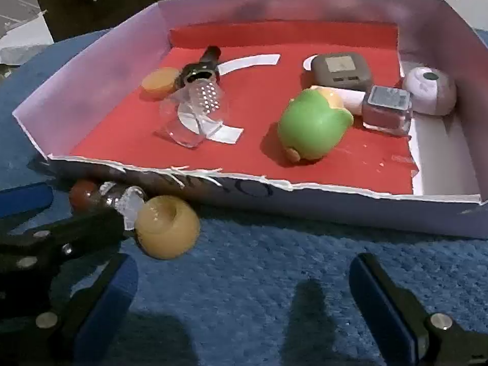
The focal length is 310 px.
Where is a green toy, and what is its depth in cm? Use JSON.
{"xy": [315, 125], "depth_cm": 17.6}
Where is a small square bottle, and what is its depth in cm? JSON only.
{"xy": [386, 110], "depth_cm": 18.7}
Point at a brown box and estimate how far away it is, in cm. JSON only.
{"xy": [343, 69], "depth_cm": 23.2}
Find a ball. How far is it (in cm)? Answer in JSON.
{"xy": [85, 194], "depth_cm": 17.9}
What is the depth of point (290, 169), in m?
0.194
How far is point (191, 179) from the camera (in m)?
0.151
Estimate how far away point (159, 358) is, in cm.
12.5
